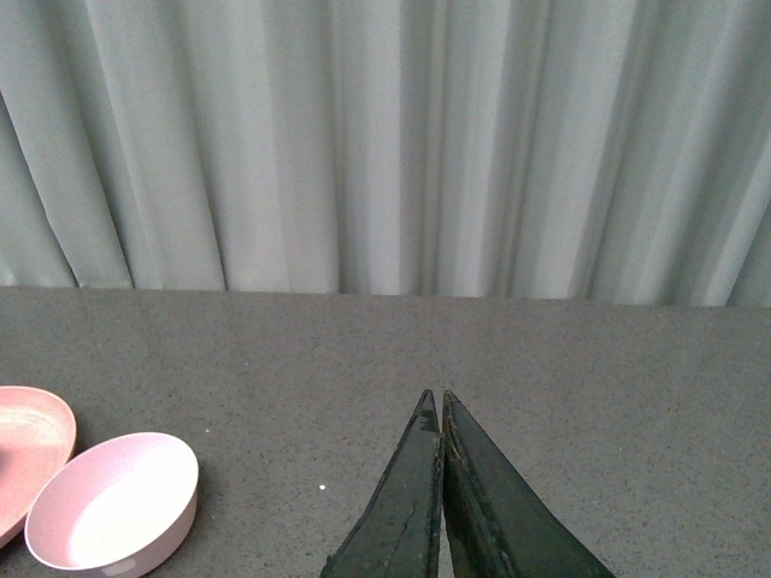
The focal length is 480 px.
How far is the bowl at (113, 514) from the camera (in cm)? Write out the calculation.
Physical size ≈ 12.9 cm
Edge pixels: (33, 505), (195, 505)
Apparent size = 195 - 33 = 162 px
Distance from the camera = focal length × physical size / apparent size = 480 × 12.9 / 162 = 38.2 cm
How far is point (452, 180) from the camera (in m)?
0.67
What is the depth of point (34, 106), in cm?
57.6
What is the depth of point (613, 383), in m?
0.56
